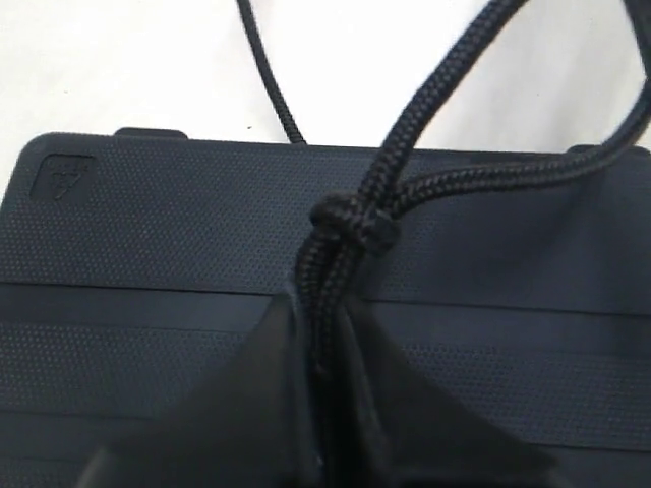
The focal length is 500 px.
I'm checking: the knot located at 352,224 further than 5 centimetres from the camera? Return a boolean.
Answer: True
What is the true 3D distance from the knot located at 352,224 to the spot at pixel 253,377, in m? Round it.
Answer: 0.04
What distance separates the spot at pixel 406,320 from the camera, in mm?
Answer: 130
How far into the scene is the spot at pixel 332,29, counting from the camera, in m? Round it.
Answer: 0.28
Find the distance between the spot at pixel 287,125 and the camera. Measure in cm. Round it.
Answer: 25
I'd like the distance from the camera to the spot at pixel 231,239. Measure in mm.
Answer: 139
